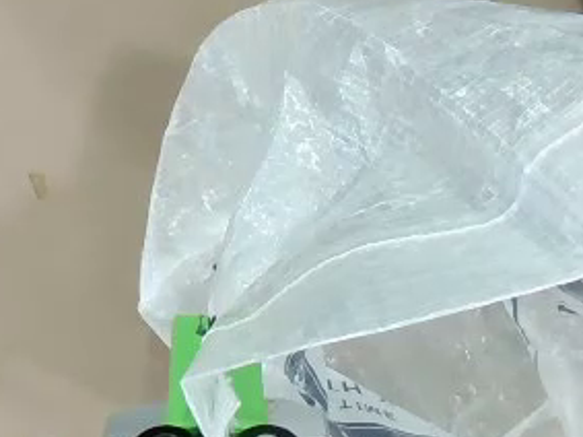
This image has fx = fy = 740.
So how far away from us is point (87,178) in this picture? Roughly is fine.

36 cm

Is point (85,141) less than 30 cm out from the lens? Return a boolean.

False

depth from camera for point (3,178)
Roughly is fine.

35 cm

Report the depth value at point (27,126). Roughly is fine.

35 cm

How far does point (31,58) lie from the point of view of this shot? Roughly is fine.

35 cm

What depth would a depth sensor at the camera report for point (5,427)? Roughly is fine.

35 cm

